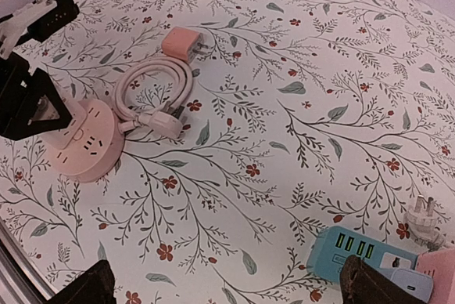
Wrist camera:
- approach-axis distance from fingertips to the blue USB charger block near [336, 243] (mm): 87
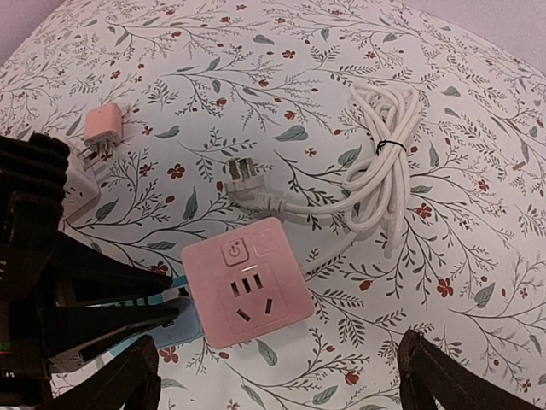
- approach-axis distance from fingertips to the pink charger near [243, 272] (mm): 58
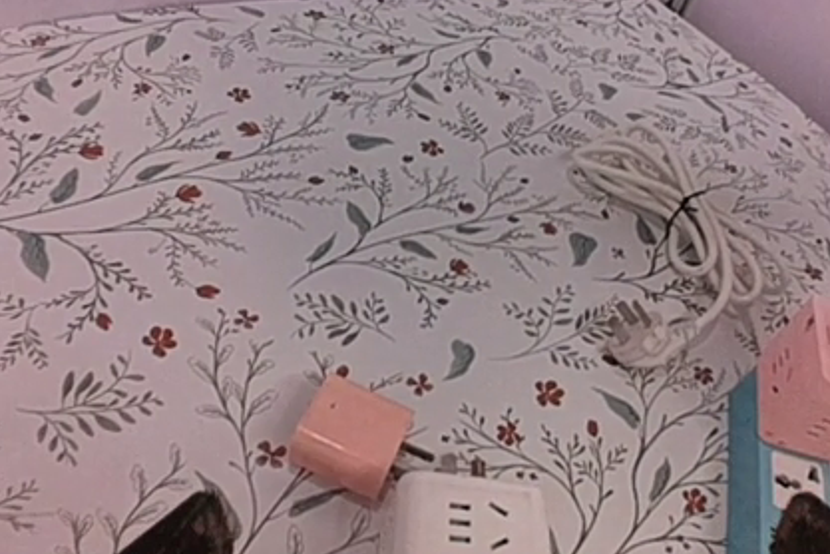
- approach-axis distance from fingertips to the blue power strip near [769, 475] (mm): 152
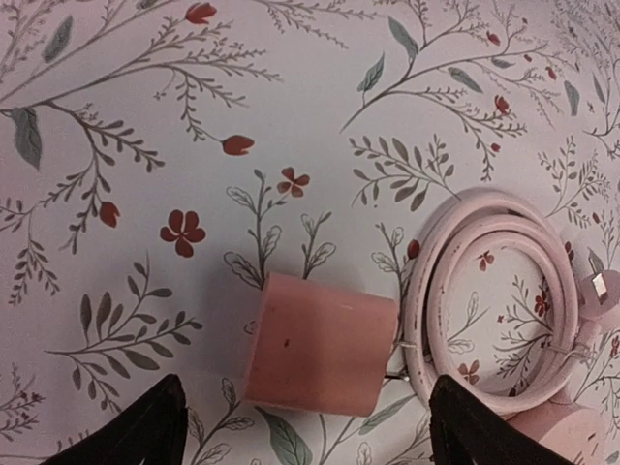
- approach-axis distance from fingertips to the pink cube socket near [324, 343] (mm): 8
